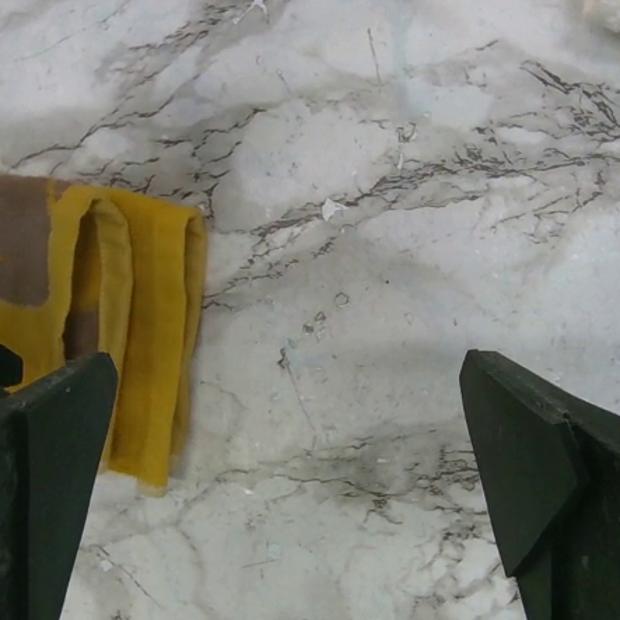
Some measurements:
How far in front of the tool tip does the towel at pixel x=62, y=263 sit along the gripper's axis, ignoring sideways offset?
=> around 81 millimetres
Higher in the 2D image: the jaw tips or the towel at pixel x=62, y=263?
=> the towel at pixel x=62, y=263
